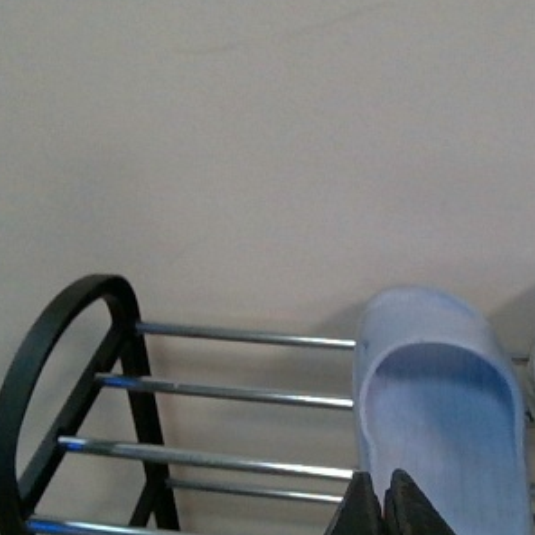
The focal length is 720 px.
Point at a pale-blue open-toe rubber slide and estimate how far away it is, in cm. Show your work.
Position in the image: (438, 391)
Edge pixels: (360, 456), (524, 443)
Size in pixels = sqrt((524 - 360)**2 + (456 - 443)**2) = 165 px
Actual size ~ 8.7 cm
Distance = focal length * actual size / size in pixels = 720 * 8.7 / 165 = 38.0 cm
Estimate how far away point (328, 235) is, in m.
0.476
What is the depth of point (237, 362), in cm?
54.6
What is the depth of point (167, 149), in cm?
45.7
